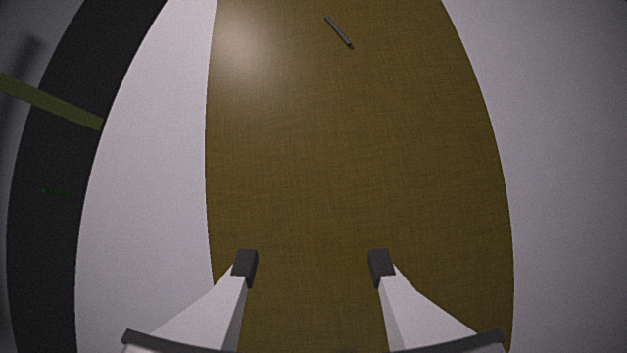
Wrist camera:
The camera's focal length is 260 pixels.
Taking the point at (x=369, y=294) as the closer one, how much farther is the point at (x=64, y=265)? Use a full sentence.
The point at (x=64, y=265) is more remote from the camera than the point at (x=369, y=294) by 1250 millimeters.

Find the distance between the point at (x=486, y=110) and the camera. Use a full sentence.
The depth at the point at (x=486, y=110) is 155 millimeters.

Determine the distance from the point at (x=145, y=286) to the point at (x=199, y=134). Use a full sentence.
The straight-line distance between the point at (x=145, y=286) and the point at (x=199, y=134) is 141 millimeters.

I'd like the distance from the camera to the point at (x=554, y=49). Use a full sentence.
The z-distance from the camera to the point at (x=554, y=49) is 149 millimeters.

What's the depth to the point at (x=199, y=134)? Use a full sentence.
The point at (x=199, y=134) is at a depth of 192 millimeters.

Looking at this photo, what's the depth of the point at (x=273, y=318)? Use a full sentence.
Along the camera's viewing axis, the point at (x=273, y=318) is 158 millimeters out.

